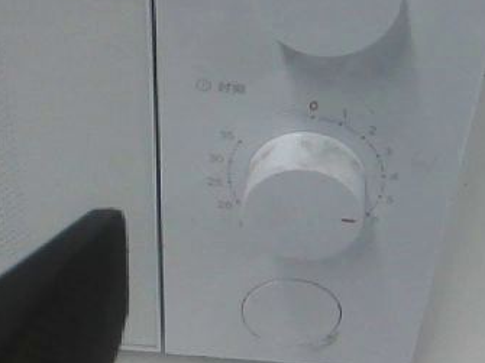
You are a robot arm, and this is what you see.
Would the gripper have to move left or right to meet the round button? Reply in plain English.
Pretty sure it's left.
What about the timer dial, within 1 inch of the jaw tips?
No.
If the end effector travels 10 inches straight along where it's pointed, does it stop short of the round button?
No.
